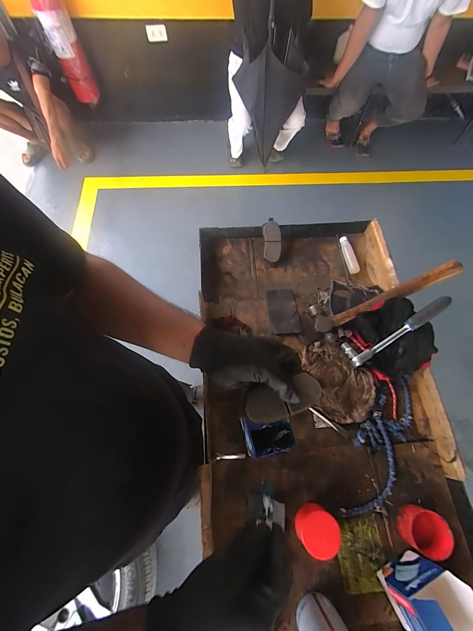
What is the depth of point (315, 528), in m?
0.428
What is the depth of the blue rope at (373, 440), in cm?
52.4
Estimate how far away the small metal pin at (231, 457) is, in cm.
49.7
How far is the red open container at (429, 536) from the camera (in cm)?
45.3
